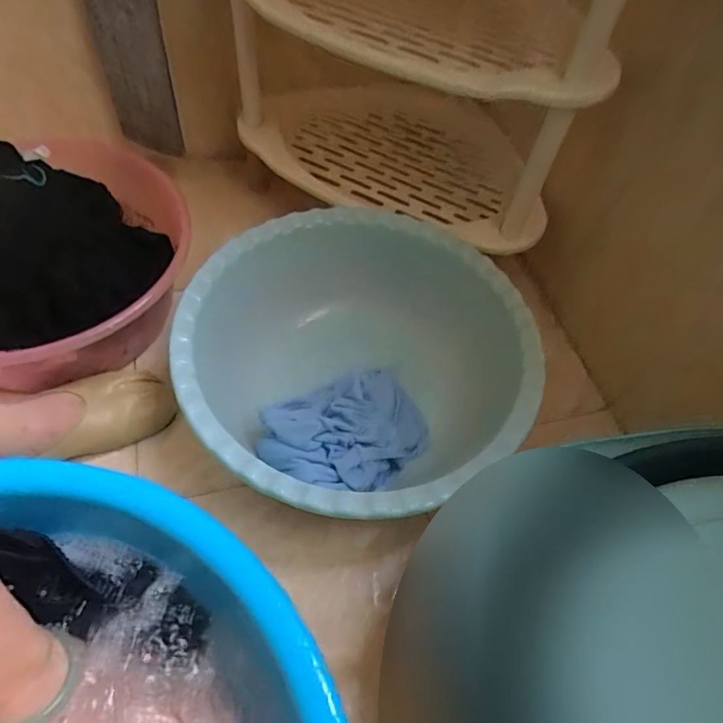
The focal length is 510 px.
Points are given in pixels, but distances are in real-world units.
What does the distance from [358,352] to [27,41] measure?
580 mm

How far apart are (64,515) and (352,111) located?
727mm

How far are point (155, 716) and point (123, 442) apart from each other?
28.5 cm

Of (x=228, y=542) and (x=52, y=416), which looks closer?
(x=228, y=542)

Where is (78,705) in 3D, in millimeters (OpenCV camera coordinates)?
(-190, 232, 344)

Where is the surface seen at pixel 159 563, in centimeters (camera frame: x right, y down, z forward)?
(-16.2, 16.2, 40.9)

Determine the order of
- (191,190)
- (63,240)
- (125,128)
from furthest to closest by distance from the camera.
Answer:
(191,190), (125,128), (63,240)

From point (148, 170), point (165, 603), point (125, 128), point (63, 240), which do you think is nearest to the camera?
point (165, 603)

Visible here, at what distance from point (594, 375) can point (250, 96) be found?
62.9cm

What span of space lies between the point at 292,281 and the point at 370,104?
0.38 meters

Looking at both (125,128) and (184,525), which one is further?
(125,128)

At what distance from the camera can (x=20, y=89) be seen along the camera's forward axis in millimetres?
685

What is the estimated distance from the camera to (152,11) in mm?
613

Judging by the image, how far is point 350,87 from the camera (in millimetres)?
811

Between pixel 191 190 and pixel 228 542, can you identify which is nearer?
pixel 228 542

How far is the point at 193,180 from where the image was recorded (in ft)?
2.79

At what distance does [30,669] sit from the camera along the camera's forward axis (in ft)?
1.09

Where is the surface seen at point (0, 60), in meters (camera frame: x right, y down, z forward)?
(-0.466, -0.388, 0.659)

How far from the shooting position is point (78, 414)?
534mm

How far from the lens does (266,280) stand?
2.103 ft

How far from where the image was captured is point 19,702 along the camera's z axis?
1.070ft

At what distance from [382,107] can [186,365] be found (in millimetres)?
573

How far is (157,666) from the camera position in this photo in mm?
375
